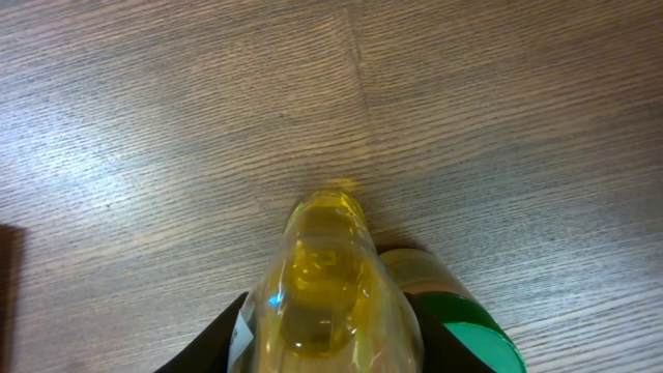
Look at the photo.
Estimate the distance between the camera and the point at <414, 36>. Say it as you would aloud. Nineteen centimetres
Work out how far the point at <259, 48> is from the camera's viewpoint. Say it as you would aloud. Nineteen centimetres
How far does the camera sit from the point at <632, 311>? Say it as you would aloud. Twenty-two centimetres
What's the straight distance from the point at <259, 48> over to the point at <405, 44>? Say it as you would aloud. Eight centimetres
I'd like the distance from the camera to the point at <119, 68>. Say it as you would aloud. Nineteen centimetres
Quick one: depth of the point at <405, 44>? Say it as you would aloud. Nineteen centimetres
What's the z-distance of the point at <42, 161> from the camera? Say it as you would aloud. Twenty centimetres
